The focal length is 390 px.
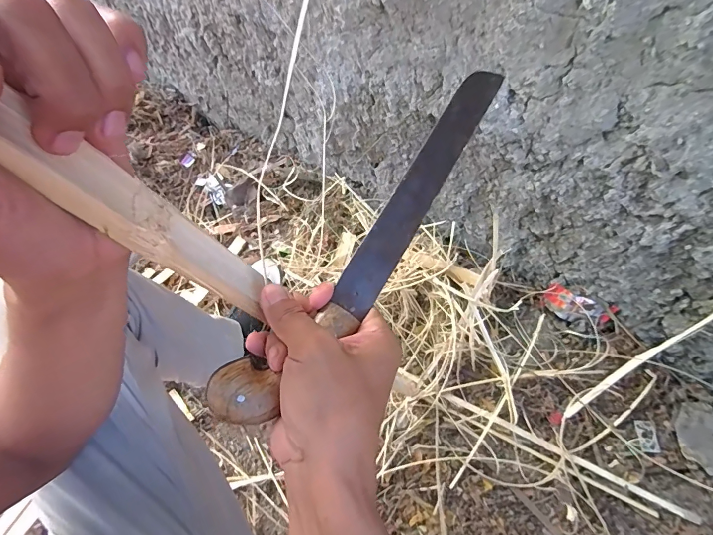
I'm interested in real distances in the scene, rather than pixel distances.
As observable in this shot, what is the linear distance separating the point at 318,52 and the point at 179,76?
0.563 metres

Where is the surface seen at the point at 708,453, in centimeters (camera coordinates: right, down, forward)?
(58.5, 30.9, 64.0)

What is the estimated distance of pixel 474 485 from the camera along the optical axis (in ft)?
2.185

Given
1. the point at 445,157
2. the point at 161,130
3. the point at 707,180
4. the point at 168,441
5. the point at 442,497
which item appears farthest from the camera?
the point at 161,130

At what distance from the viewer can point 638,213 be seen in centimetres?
57.1

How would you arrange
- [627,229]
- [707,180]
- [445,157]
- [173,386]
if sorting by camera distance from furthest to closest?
[173,386]
[627,229]
[707,180]
[445,157]

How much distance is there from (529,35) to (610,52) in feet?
0.320

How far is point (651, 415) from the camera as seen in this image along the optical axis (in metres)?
0.686

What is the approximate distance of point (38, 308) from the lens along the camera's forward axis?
178mm

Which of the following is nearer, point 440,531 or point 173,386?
point 440,531

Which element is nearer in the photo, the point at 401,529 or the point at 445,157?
the point at 445,157

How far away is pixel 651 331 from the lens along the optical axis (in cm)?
70.1

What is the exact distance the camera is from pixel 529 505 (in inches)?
25.66

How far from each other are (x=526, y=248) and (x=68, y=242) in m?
0.759

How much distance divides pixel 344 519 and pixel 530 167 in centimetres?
60.8

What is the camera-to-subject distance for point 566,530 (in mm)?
634

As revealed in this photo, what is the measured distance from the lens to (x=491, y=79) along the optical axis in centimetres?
31.6

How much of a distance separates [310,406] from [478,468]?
60.3cm

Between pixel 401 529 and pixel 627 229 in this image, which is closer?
pixel 627 229

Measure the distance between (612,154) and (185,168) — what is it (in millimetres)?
953

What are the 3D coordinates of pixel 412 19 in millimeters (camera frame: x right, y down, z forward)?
(84, -368, 570)

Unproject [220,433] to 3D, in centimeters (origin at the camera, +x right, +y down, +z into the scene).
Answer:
(-26.6, 32.3, 75.0)

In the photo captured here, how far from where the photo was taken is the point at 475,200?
2.479 feet
